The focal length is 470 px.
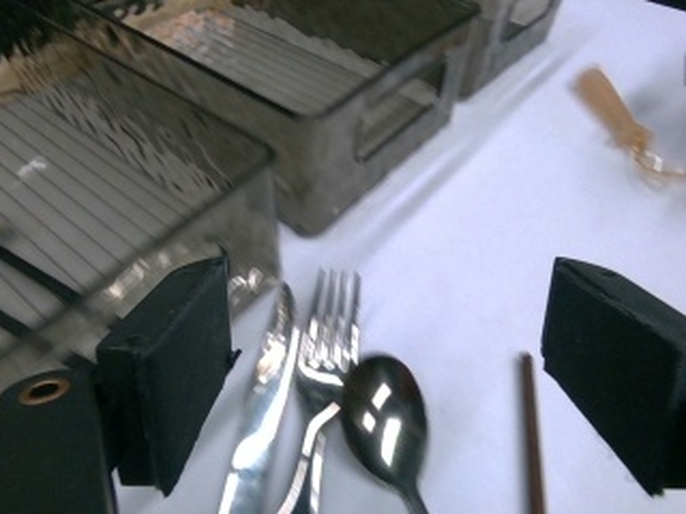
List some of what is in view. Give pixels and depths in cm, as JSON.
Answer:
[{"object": "metal knife", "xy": [262, 395], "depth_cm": 19.4}]

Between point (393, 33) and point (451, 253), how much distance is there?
17.7cm

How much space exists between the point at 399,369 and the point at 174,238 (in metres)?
0.099

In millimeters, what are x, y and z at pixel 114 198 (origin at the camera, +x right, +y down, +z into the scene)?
(-128, -33, 261)

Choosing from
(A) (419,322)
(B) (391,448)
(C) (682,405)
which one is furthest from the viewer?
(A) (419,322)

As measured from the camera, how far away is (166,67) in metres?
0.229

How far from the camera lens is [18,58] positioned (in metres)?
0.292

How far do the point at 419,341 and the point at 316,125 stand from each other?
10.7cm

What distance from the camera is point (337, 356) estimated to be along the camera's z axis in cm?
20.8

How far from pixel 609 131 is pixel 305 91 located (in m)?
0.218

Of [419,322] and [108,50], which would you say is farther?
[108,50]

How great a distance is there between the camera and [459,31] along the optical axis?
0.838ft

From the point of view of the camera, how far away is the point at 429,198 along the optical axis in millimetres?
275

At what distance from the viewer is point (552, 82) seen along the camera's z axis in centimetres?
36.2

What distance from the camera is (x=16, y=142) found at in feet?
0.946

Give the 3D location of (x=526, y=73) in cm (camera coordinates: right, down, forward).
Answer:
(14.7, -14.7, 37.0)

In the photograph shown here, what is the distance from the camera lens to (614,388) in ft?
0.257

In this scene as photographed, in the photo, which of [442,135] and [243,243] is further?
[442,135]
